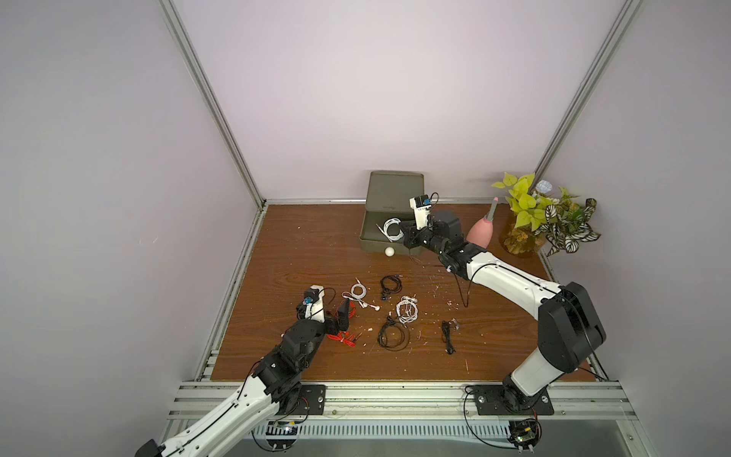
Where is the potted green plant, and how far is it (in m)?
(525, 233), 0.962 m
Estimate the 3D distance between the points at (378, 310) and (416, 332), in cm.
13.9
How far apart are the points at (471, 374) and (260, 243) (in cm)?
88.0
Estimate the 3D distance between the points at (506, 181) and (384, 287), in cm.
56.7
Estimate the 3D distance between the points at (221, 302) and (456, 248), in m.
0.847
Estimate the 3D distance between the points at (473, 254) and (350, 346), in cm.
46.6
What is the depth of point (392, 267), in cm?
101.6
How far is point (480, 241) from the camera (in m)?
1.045
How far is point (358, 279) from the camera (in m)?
0.987
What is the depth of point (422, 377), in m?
0.791
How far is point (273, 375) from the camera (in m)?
0.598
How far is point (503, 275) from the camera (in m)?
0.552
